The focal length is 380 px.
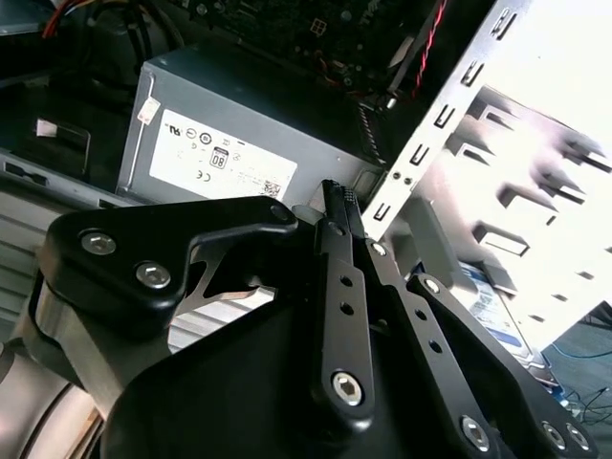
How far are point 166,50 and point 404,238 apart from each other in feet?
0.970

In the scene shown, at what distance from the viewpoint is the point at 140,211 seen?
9.0cm

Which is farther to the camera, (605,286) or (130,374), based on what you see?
(605,286)

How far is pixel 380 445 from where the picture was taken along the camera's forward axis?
64 millimetres

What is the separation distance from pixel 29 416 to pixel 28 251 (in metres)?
0.191

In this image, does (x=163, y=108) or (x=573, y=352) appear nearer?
(x=163, y=108)

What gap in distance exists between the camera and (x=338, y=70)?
313 millimetres

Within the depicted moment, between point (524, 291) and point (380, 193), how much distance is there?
0.355m

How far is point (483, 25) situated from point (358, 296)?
14.0 cm

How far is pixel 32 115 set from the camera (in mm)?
268

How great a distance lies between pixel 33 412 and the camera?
370 mm

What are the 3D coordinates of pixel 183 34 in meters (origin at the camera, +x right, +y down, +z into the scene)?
(-0.102, -0.161, 0.314)

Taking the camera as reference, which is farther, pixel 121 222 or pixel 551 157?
pixel 551 157

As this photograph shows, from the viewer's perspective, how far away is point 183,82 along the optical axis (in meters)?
0.193

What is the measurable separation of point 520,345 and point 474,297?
10.4 cm

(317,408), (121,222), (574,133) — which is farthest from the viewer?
(574,133)

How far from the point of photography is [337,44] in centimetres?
30.3

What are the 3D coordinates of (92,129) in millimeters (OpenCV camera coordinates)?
(-171, -79, 302)

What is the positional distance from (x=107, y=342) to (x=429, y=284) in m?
0.090

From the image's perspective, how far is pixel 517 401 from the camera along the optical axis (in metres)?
0.083

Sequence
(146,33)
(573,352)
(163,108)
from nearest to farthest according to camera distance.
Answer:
(163,108) < (146,33) < (573,352)

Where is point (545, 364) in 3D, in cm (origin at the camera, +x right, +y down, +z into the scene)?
(21.2, 12.1, 33.0)

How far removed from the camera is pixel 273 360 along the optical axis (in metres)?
0.073
